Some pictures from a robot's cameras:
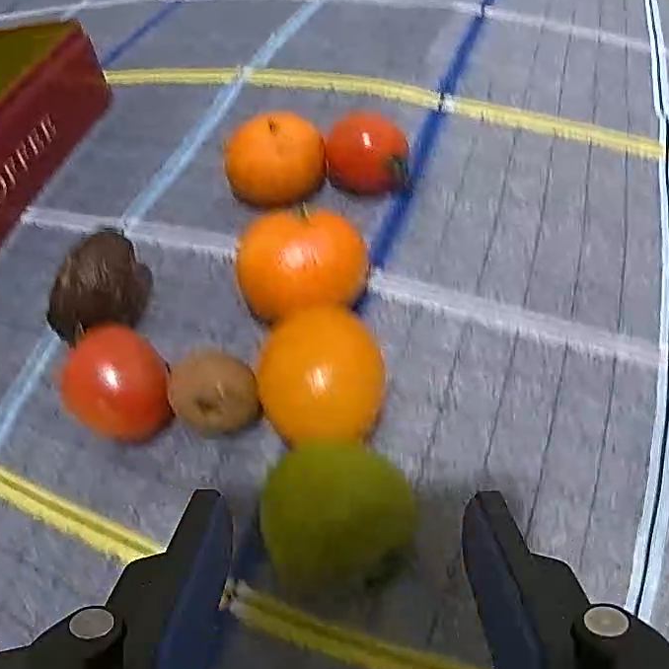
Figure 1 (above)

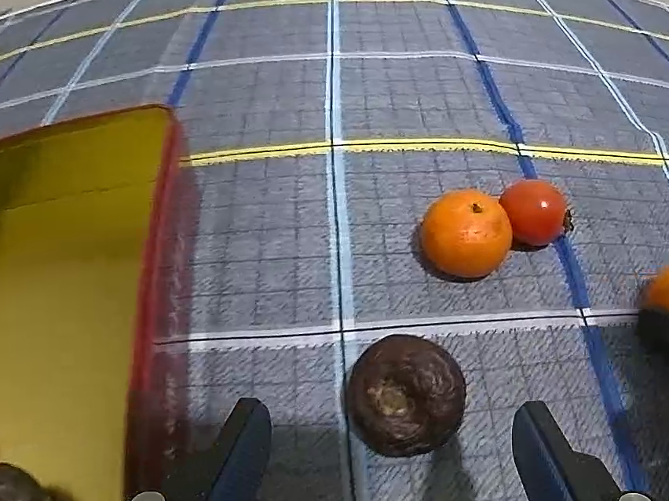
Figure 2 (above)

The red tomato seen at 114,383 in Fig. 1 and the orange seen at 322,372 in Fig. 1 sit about 60 mm from each other.
